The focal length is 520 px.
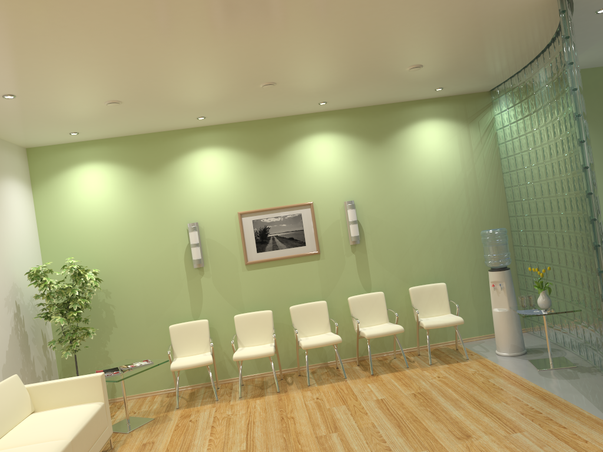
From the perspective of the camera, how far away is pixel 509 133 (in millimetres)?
6831

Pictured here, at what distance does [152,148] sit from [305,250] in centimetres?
239

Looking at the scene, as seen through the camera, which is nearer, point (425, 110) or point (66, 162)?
point (66, 162)

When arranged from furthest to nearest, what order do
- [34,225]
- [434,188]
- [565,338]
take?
[434,188]
[34,225]
[565,338]

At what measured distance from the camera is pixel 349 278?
696cm

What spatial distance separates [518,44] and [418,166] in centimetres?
221

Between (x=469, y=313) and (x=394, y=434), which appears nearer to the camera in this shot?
(x=394, y=434)

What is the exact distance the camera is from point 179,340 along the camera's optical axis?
21.4 feet

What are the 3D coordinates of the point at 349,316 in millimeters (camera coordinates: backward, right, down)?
(-6946, 638, 1202)

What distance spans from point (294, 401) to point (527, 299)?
112 inches

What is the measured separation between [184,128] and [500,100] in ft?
13.7

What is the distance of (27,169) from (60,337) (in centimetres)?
216

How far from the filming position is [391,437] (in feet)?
14.4

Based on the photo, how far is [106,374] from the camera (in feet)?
18.0

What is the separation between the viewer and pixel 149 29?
11.7 feet

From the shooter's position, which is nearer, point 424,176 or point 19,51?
point 19,51

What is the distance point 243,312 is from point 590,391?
13.1ft

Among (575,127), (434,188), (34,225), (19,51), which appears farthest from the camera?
(434,188)

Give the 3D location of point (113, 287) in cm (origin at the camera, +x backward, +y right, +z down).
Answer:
(-667, -240, 79)

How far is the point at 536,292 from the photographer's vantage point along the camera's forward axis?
671cm

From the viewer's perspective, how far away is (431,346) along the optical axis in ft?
23.1

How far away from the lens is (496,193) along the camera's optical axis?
7163 mm

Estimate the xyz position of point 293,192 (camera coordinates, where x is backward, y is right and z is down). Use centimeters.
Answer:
(-690, -11, -45)
